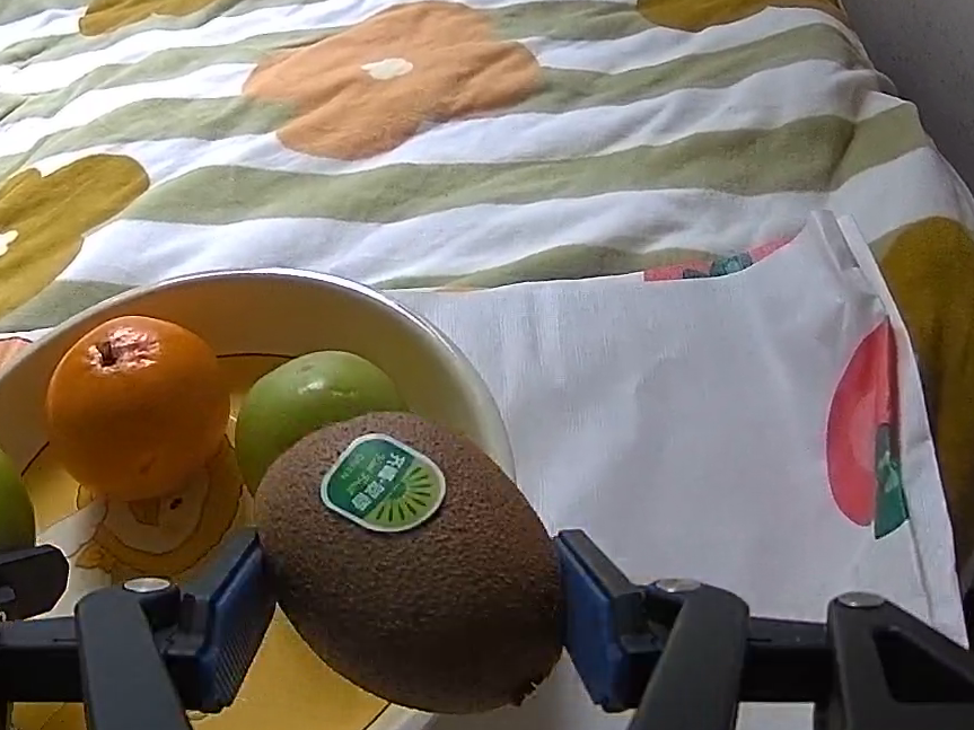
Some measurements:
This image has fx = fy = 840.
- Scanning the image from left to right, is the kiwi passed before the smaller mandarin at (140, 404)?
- no
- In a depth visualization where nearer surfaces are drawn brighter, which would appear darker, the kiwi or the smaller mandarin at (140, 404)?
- the smaller mandarin
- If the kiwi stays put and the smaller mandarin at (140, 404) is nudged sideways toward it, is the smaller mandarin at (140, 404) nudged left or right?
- right
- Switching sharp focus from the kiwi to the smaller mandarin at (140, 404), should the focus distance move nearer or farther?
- farther
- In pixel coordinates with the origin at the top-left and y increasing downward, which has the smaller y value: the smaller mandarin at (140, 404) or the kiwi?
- the smaller mandarin
